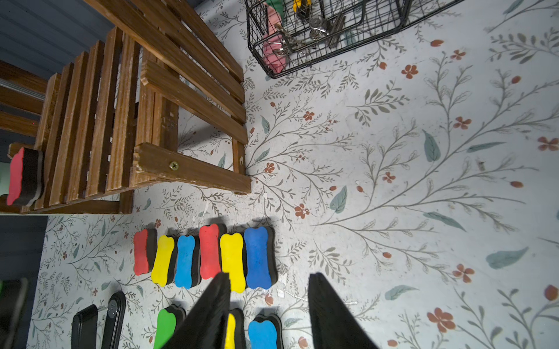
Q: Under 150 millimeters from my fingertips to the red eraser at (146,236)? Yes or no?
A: No
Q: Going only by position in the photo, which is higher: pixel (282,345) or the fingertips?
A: The fingertips
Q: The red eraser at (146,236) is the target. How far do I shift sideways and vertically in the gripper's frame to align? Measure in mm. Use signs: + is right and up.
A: [-223, -166]
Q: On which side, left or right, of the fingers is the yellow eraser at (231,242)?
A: left
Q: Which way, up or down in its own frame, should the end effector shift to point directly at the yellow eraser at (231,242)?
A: down
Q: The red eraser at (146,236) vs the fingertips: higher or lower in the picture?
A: Higher
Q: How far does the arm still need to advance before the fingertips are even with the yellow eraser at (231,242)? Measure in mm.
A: 141
